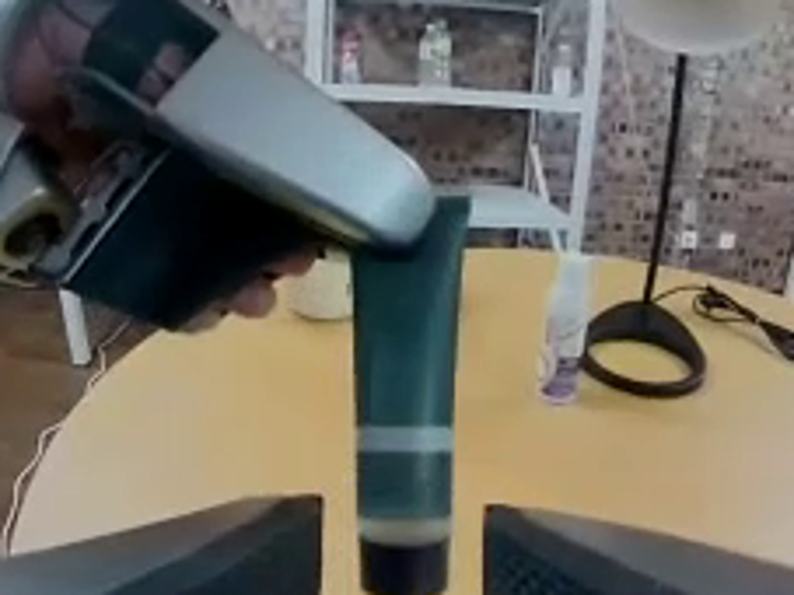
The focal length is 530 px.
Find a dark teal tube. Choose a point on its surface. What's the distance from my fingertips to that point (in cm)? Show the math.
Where the fingertips would meet: pixel (382, 493), depth ≈ 10.7 cm
Dark teal tube: pixel (403, 383), depth ≈ 13.2 cm
Forward = object depth - fingertip depth = 13.2 - 10.7 = 2.5 cm
Right of the fingertips ≈ 0.4 cm
Down from the fingertips ≈ -1.8 cm
Distance = √(forward² + right² + down²) = √(2.5² + 0.4² + (-1.8)²) = 3.1 cm
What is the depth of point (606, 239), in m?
2.564
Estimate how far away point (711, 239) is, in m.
2.584
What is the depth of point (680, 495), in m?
0.356
